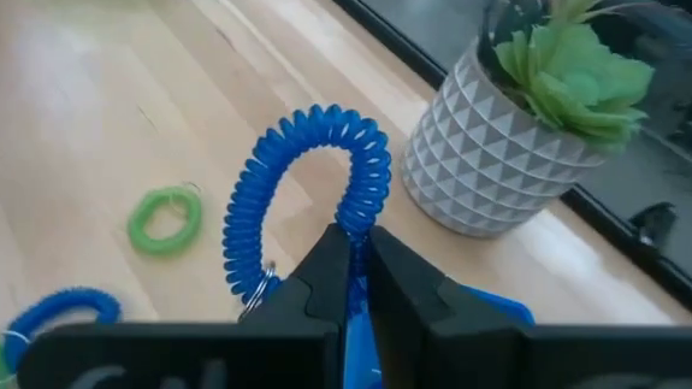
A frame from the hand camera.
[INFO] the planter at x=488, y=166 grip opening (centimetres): 11.7
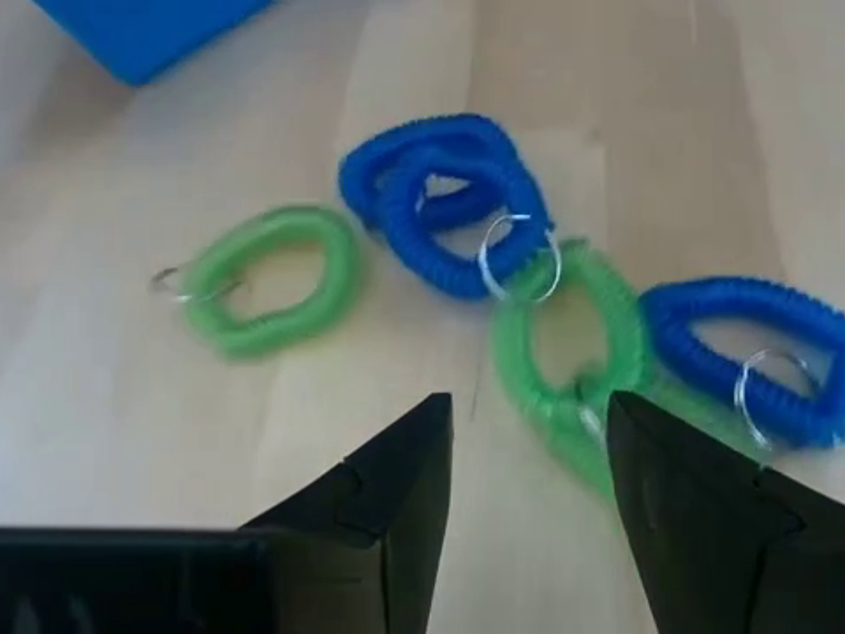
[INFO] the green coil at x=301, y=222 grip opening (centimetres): 5.6
